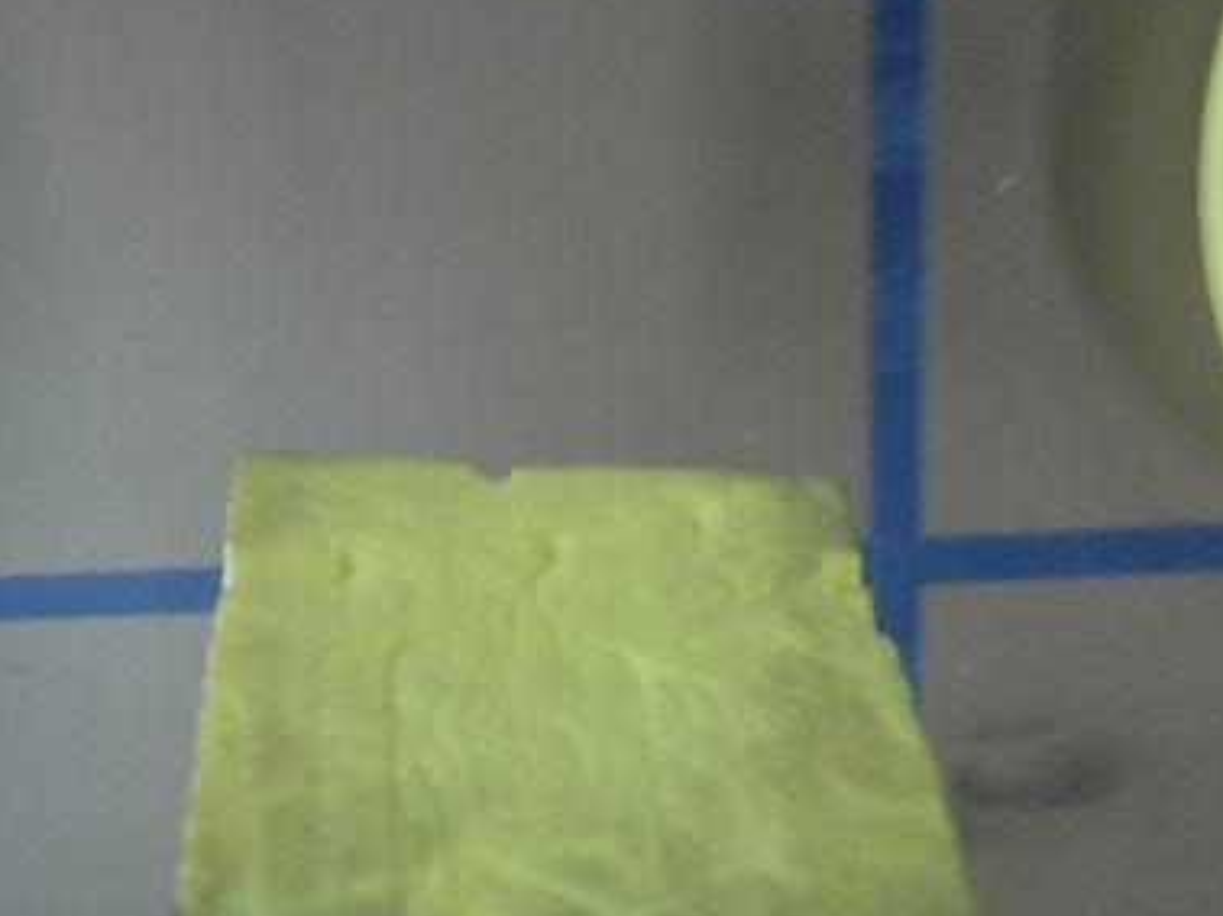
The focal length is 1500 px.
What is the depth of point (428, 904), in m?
0.111
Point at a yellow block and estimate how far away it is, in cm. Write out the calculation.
Location: (571, 791)
Endpoints: (189, 802), (943, 802)
Size in pixels = 943 - 189 = 754 px
True size: about 6.1 cm
Distance from the camera = focal length * true size / size in pixels = 1500 * 6.1 / 754 = 12.1 cm
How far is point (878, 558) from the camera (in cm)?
29.2
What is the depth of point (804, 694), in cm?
13.1
